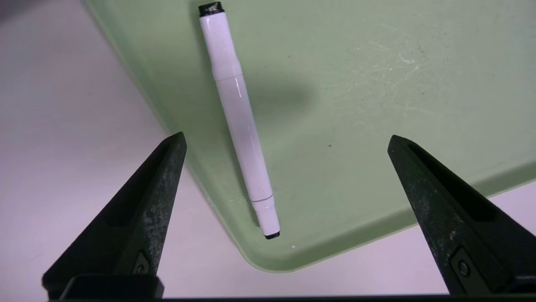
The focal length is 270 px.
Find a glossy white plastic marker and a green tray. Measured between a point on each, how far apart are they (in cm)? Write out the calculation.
Glossy white plastic marker: pixel (226, 67), depth ≈ 14.4 cm
Green tray: pixel (367, 70), depth ≈ 16.5 cm
Difference across the image ≈ 8.4 cm
Depth difference = 16.5 - 14.4 = 2.1 cm
Straight-line distance = sqrt(difference across the image^2 + depth difference^2) = sqrt(8.4^2 + 2.1^2) = 8.7 cm
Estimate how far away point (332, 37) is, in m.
0.16
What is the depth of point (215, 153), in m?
0.18
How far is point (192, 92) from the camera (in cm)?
16.0
